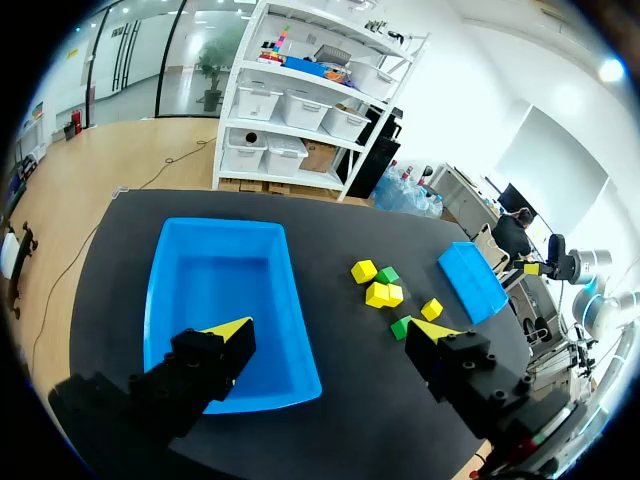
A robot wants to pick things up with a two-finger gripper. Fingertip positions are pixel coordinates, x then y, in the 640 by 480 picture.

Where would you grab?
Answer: [[352, 263], [361, 288]]

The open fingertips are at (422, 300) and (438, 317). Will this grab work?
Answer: Yes

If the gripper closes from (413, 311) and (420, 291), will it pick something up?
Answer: No

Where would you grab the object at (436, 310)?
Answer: [[420, 303], [436, 319]]

